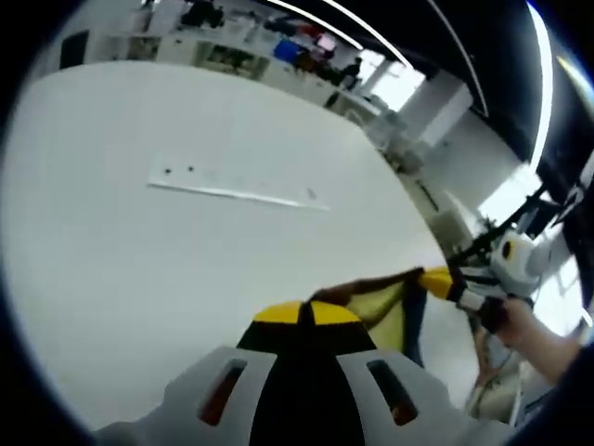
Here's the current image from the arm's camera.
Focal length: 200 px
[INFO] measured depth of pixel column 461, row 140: 317.9 cm.
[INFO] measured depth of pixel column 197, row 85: 39.5 cm.
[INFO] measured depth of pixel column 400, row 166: 302.1 cm.
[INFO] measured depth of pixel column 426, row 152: 320.1 cm.
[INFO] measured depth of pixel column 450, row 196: 164.8 cm.
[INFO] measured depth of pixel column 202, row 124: 30.5 cm.
